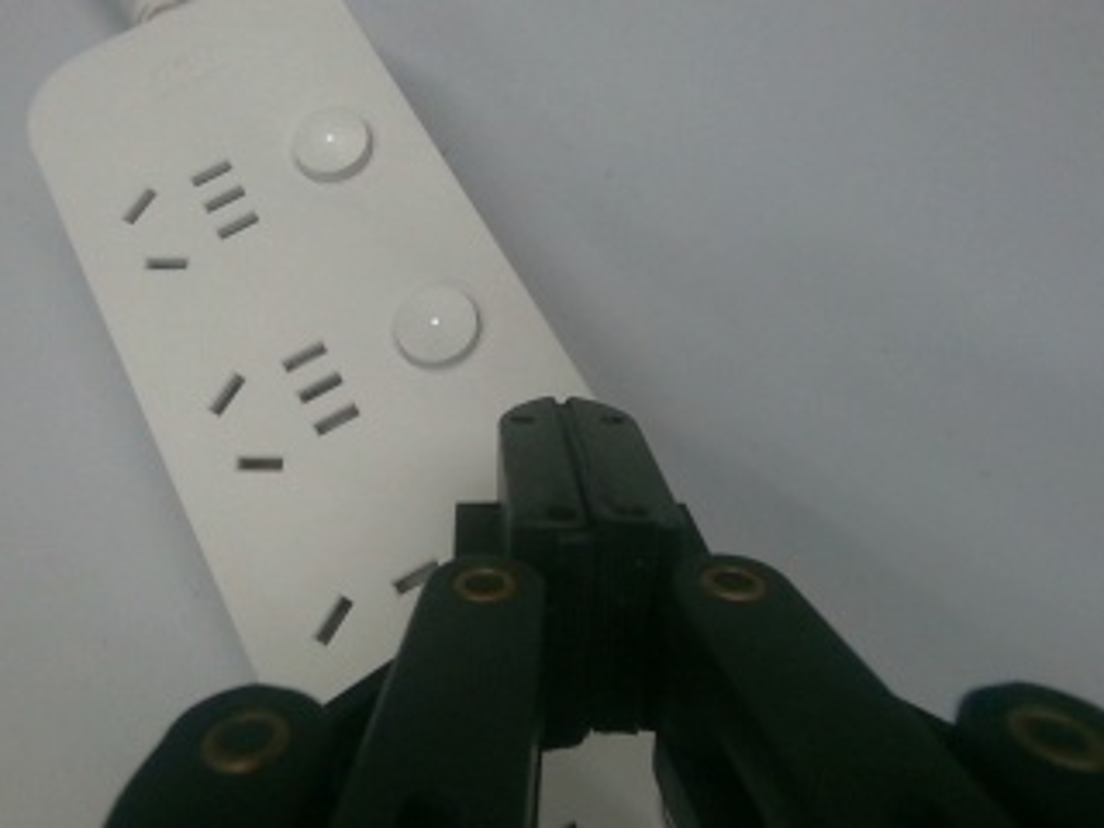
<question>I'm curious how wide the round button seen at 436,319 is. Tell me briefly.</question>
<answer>I'd say 0.5 inches.</answer>
